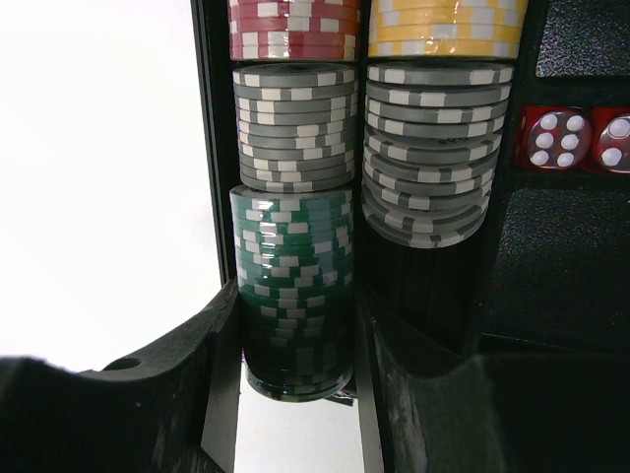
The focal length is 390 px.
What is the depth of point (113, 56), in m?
0.174
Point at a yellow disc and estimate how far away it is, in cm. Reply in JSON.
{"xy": [456, 30], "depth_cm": 8.9}
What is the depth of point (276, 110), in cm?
11.0
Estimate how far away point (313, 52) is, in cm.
10.4
